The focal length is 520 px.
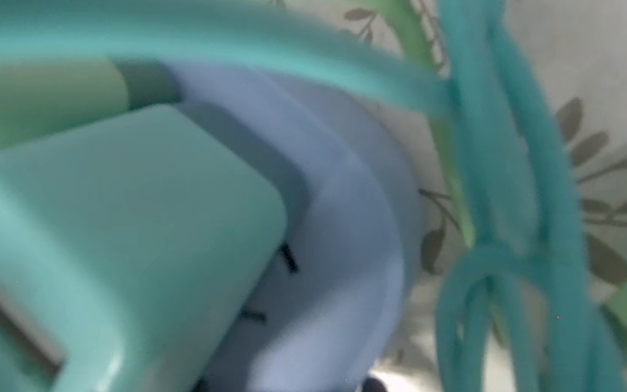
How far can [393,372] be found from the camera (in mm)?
122

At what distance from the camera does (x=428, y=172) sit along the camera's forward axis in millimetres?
108

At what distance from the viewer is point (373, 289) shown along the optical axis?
0.090 meters

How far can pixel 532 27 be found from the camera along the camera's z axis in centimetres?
9.7

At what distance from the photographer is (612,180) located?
0.323 ft

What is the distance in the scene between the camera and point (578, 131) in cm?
9.8

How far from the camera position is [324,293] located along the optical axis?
9.1cm

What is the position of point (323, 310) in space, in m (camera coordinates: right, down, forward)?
(0.001, 0.017, 0.092)

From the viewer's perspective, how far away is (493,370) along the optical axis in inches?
4.47

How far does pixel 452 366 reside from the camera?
0.091 metres

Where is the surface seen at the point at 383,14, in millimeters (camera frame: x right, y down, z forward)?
(14, -35, 103)
